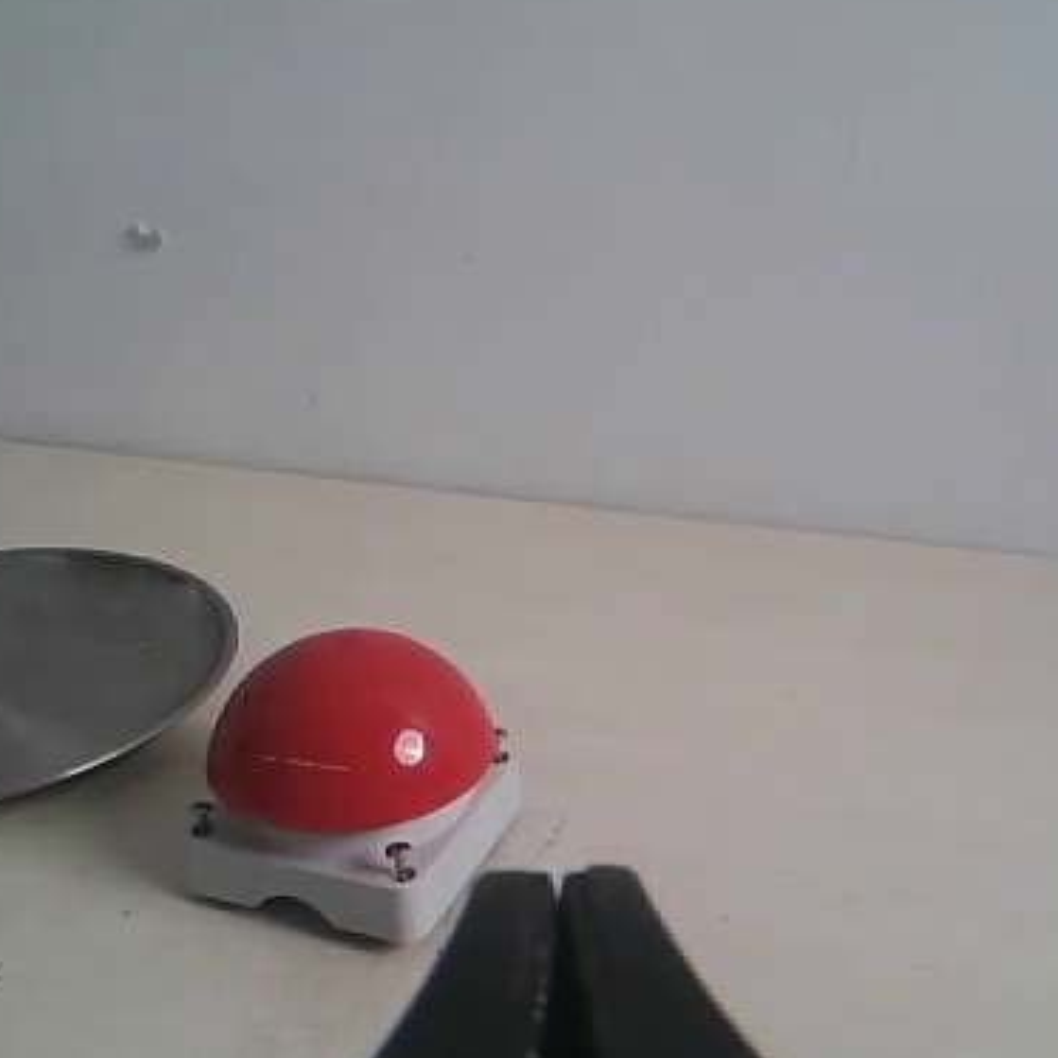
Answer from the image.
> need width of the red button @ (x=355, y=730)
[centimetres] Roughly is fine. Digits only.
9
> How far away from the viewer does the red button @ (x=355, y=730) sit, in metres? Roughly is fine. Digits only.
0.42
